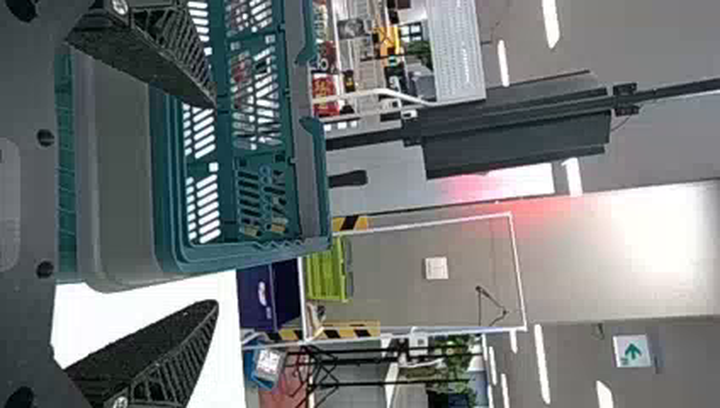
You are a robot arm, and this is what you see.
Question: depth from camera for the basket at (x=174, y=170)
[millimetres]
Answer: The depth is 205 mm.

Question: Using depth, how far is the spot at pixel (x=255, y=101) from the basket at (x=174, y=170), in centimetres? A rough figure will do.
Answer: The distance is about 34 cm.

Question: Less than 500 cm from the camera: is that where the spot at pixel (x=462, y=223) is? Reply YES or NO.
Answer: YES

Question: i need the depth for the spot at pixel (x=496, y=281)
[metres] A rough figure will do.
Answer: Around 2.08 m.

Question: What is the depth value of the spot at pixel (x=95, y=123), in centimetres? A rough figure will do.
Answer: 21 cm, roughly.

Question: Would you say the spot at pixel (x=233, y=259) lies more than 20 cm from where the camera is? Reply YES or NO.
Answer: YES

